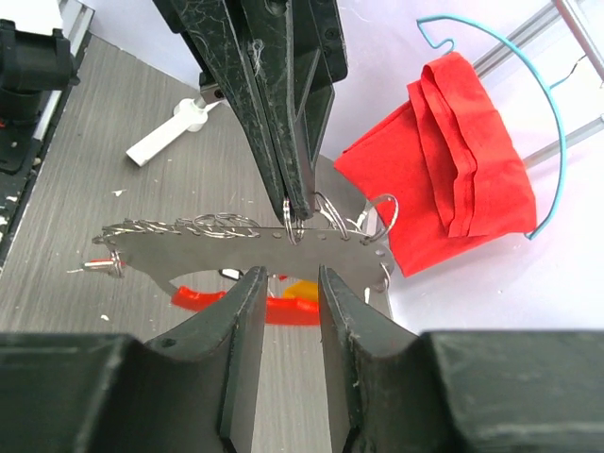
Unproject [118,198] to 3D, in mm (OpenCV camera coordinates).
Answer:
(-262, -47, 541)

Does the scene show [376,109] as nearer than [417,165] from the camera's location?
No

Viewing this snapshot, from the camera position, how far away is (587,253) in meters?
0.594

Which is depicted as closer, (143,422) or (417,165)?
(143,422)

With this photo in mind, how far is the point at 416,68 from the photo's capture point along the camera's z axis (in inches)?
32.77

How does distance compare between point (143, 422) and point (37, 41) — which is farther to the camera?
point (37, 41)

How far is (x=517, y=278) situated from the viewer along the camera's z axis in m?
0.665

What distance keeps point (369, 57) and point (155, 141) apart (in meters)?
0.494

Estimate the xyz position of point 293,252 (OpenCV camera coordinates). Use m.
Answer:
(-0.002, 0.010, 0.167)

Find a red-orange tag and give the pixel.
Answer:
(275, 308)

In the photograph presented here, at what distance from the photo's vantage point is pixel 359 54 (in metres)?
0.794

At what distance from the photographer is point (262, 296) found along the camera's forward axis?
126mm

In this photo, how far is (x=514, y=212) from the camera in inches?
23.61

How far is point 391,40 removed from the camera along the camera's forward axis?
0.774 meters

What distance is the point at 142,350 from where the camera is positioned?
0.040 m

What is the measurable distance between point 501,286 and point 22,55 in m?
0.791

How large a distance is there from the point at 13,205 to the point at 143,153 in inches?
7.58

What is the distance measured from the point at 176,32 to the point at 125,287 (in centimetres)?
40.1
